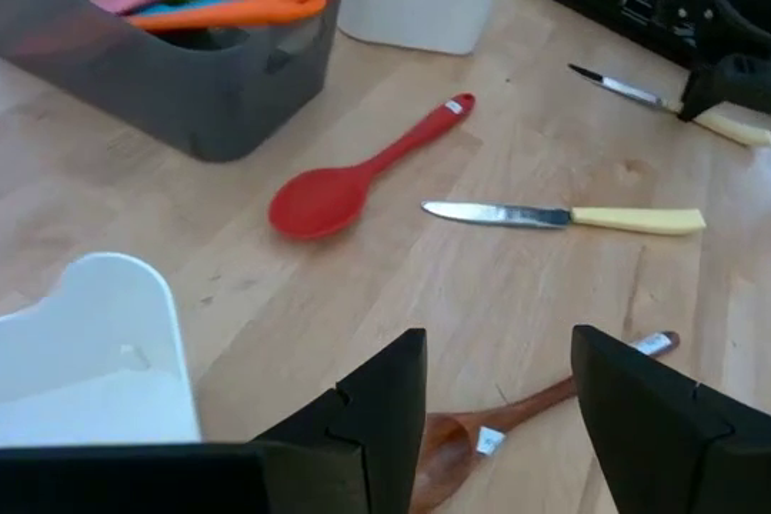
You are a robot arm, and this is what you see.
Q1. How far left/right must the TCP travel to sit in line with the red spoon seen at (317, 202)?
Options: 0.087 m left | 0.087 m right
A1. 0.087 m left

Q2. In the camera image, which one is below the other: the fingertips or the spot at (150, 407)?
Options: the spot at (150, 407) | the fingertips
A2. the spot at (150, 407)

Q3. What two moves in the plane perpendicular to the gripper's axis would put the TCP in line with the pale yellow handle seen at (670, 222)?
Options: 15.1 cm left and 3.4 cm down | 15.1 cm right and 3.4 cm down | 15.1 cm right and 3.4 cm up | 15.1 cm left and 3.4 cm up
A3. 15.1 cm right and 3.4 cm down

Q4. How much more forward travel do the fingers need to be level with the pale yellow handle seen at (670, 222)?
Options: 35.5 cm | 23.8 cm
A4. 23.8 cm

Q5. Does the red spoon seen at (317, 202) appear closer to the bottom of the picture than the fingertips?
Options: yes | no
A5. no

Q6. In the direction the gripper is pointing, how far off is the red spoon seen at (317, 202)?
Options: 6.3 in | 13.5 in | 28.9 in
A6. 6.3 in

